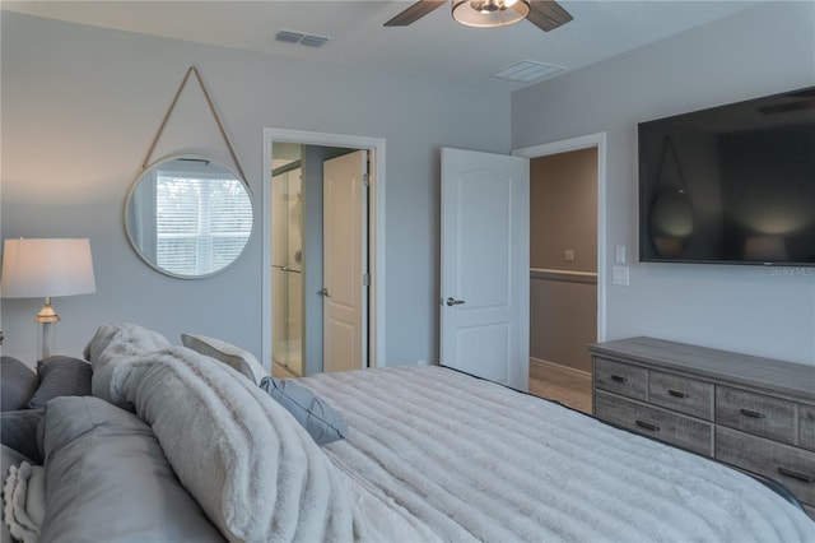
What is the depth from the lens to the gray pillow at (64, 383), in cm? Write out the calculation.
Edge pixels: (33, 393), (91, 393)
Physical span parallel to the image plane: about 19.1 cm
Span in pixels = 91 - 33 = 58 px
Focal length: about 530 px
Depth = focal length * physical span / span in pixels = 530 * 19.1 / 58 = 174.5 cm
